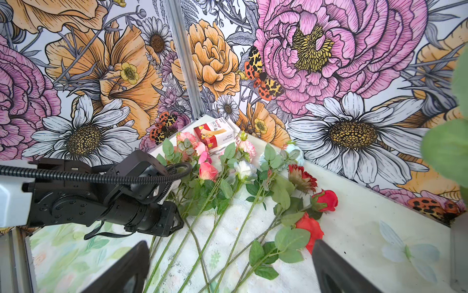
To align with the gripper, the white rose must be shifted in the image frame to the left.
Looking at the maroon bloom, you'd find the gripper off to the left in this shot.
